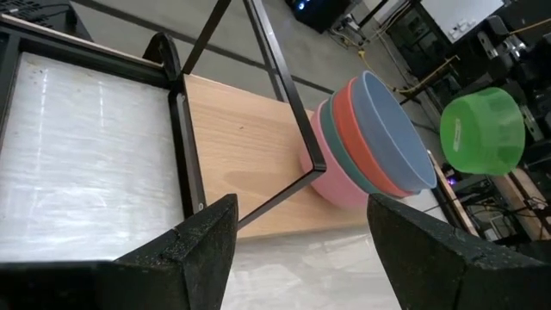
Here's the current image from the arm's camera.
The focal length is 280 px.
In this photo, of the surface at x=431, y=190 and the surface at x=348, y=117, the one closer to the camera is the surface at x=348, y=117.
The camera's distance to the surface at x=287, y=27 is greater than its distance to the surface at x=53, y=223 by 237 cm.
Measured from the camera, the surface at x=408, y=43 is 398 cm away.
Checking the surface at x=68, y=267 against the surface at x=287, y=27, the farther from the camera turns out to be the surface at x=287, y=27.
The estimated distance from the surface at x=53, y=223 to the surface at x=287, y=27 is 273 cm.
